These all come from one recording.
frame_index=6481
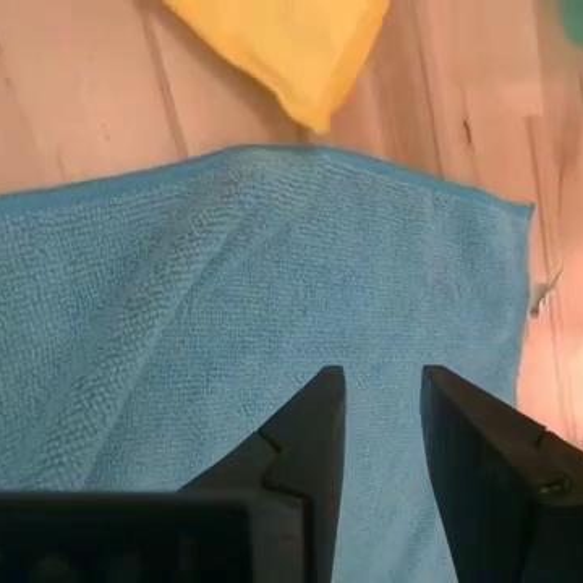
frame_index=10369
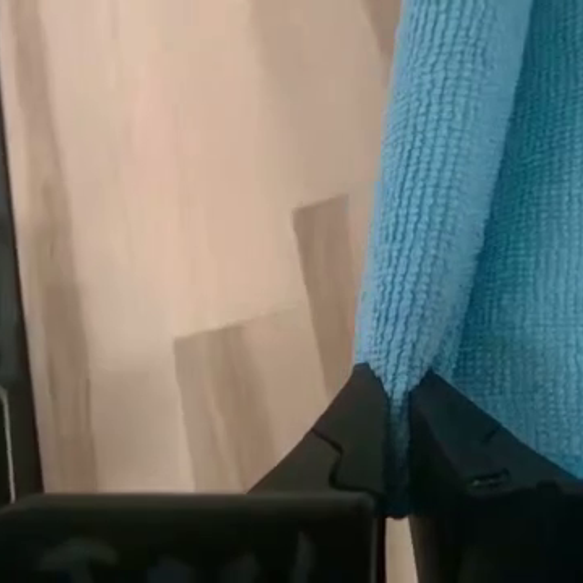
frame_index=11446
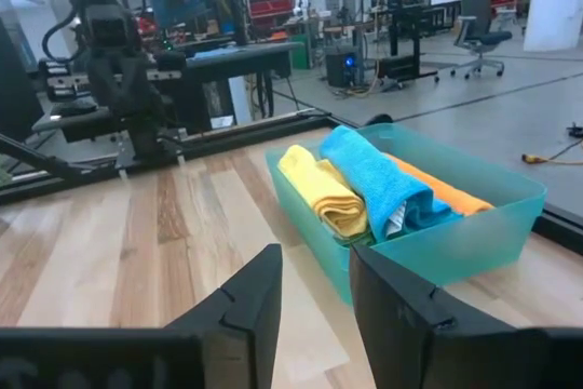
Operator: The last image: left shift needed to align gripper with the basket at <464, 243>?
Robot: nope
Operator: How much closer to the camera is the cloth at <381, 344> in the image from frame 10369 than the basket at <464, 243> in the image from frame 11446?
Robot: 16.9 centimetres
